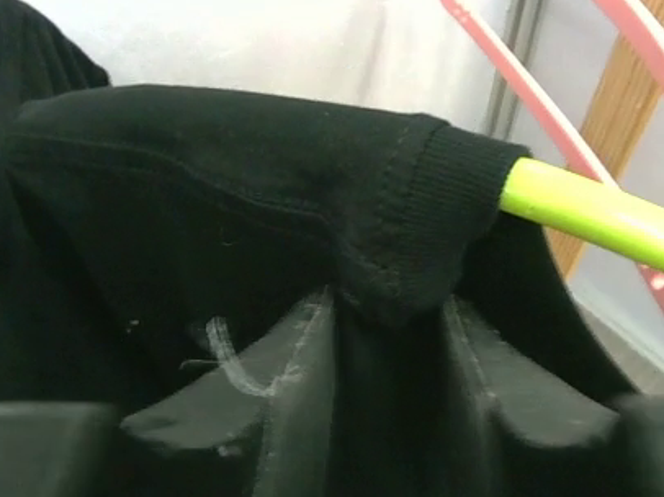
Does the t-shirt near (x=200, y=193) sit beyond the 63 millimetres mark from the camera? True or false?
true
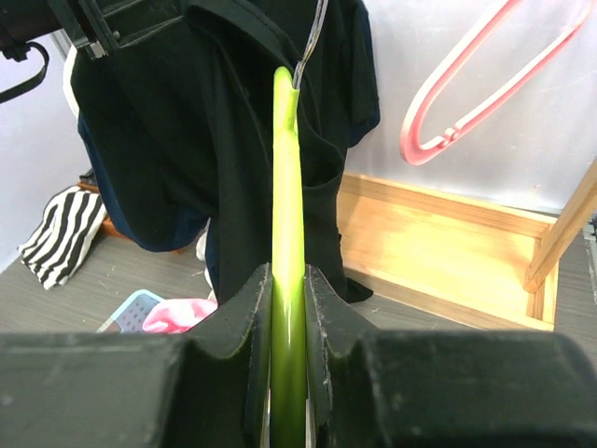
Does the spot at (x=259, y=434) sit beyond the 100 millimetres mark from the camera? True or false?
false
